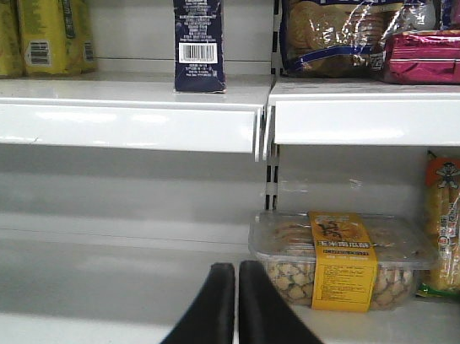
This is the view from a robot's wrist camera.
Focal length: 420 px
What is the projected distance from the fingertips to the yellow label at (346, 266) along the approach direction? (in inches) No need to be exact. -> 13 inches
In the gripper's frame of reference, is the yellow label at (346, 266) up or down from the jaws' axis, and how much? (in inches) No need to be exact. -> 8 inches down
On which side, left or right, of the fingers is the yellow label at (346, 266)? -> Right
